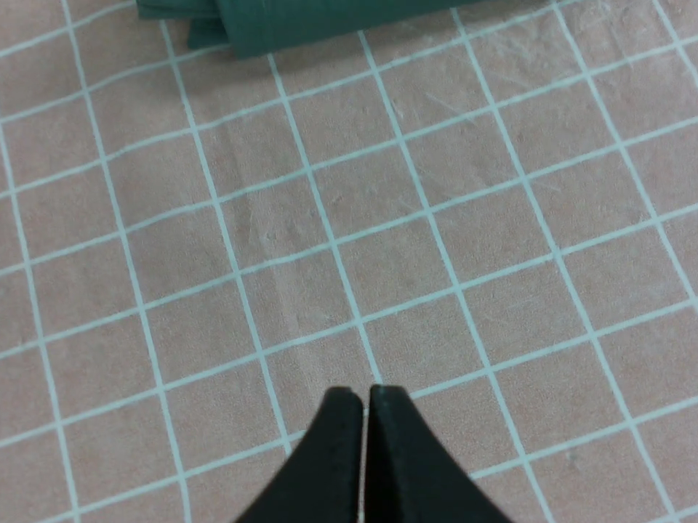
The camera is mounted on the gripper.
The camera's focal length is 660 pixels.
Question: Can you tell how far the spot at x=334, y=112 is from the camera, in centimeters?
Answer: The depth is 32.8 cm.

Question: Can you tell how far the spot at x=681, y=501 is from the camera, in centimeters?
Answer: The depth is 26.9 cm.

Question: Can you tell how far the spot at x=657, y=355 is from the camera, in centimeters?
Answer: The depth is 28.4 cm.

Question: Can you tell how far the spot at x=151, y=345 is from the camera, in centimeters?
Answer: The depth is 30.4 cm.

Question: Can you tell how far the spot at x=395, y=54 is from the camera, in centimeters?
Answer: The depth is 33.4 cm.

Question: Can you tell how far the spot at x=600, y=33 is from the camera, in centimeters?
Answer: The depth is 32.8 cm.

